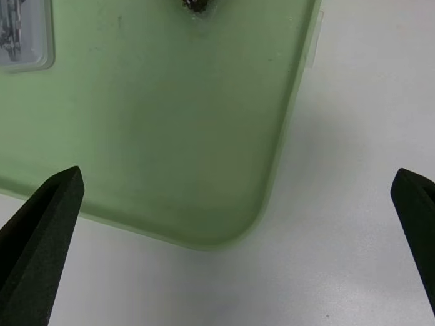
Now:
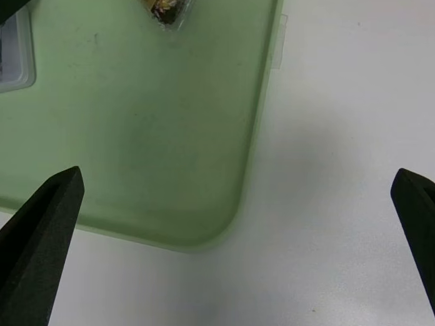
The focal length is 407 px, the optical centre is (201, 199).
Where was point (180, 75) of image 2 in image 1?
[208, 67]
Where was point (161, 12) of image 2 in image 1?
[193, 1]
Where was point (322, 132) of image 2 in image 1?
[351, 138]
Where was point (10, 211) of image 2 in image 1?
[21, 198]
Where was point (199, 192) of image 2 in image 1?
[220, 190]
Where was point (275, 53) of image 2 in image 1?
[309, 51]
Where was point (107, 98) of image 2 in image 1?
[128, 87]
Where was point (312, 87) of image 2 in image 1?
[345, 90]
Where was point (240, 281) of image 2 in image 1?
[256, 284]
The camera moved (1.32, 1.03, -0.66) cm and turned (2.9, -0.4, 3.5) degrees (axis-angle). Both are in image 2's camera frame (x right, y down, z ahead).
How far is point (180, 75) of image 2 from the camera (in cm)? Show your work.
In image 1: (208, 67)
Lens distortion: small
Without the rotation = (208, 67) rotated by (-2.9, 0.4, -3.5) degrees = (203, 89)
Parallax in x = 203 - 180 = 23 px
Pixels from centre = 203 - 201 = 2 px
Depth = (focal length * move right - pixels from centre * move ahead) / parallax = (407 * 1.32 - 2 * (-0.66)) / 23 = (537.24 - (-1.32)) / 23 = 538.56 / 23 = 23.4 cm
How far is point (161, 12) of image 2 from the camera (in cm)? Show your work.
In image 1: (193, 1)
Lens distortion: small
Without the rotation = (193, 1) rotated by (-2.9, 0.4, -3.5) degrees = (185, 27)
Parallax in x = 185 - 161 = 24 px
Pixels from centre = 185 - 201 = -16 px
Depth = (focal length * move right - pixels from centre * move ahead) / parallax = (407 * 1.32 - (-16) * (-0.66)) / 24 = (537.24 - 10.56) / 24 = 526.68 / 24 = 21.9 cm
